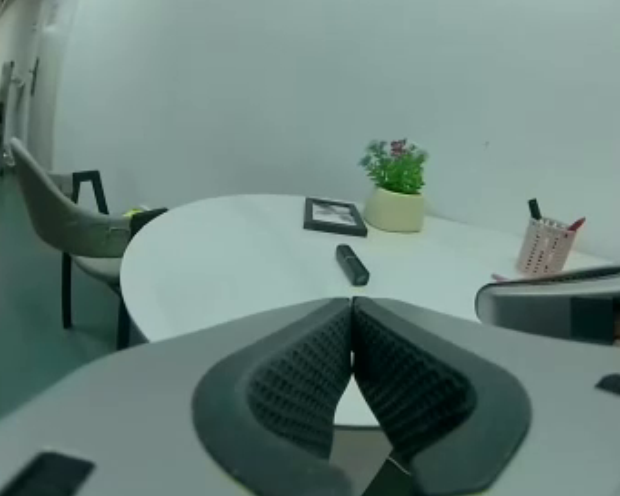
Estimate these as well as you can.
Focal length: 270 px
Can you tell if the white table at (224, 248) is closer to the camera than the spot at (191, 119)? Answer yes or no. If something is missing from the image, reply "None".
yes
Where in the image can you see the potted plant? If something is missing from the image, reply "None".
(395, 189)
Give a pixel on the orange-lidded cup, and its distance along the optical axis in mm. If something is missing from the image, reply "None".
None
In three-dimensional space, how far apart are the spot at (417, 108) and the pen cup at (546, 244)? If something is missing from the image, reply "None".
475 mm
